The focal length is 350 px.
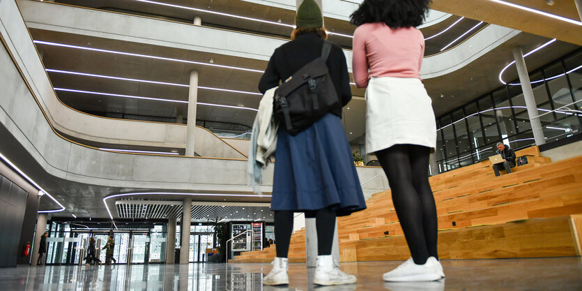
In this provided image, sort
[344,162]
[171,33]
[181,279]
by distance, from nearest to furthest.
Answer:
[344,162], [181,279], [171,33]

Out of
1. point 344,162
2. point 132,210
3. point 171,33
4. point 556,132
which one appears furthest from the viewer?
point 132,210

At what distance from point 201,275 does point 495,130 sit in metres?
15.1

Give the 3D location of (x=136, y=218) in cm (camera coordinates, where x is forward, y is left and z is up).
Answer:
(2233, 976, -457)

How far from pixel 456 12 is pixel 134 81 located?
42.3 feet

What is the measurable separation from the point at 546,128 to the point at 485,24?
6.19 metres

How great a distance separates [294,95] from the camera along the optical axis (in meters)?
1.87

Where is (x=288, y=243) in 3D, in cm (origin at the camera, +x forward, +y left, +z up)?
(178, 1, -49)

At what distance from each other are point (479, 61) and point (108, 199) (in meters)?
15.3

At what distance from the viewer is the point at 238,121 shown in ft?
67.1

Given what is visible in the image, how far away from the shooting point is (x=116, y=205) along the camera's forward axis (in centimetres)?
1592

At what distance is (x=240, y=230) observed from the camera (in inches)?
759

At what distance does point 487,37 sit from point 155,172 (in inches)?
496

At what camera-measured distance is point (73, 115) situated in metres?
14.0

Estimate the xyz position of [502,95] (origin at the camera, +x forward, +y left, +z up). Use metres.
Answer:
(15.10, -9.01, 2.11)

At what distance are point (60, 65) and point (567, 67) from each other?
18976mm

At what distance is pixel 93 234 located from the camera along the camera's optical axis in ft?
77.3

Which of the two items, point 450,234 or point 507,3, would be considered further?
point 507,3

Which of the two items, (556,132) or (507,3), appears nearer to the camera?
(507,3)

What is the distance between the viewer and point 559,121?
9734 millimetres

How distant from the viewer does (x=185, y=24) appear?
44.5ft

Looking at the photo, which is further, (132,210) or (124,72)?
(132,210)

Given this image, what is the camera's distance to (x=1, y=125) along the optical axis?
21.7ft
